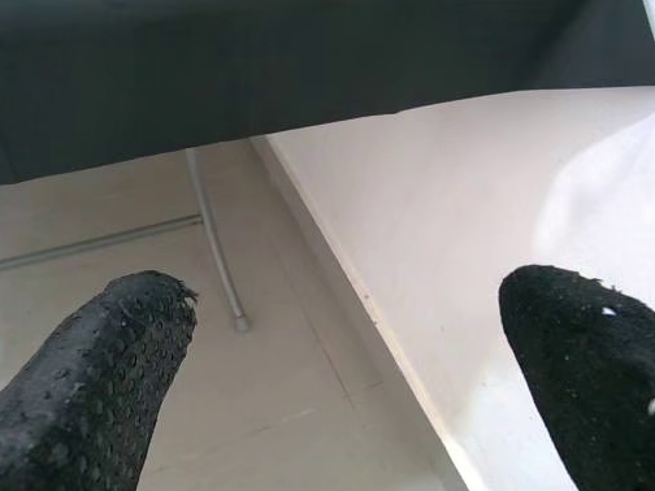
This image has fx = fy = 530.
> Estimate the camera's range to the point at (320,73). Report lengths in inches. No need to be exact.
Maybe 14 in.
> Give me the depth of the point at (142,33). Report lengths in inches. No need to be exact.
Its depth is about 11 in.
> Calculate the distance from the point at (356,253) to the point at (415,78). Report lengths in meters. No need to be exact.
About 0.58 m, straight-line.
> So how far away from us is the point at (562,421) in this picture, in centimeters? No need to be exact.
Estimated at 8 cm.
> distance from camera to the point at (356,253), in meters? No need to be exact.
Maybe 0.96 m.
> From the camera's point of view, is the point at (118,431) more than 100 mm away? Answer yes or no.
no
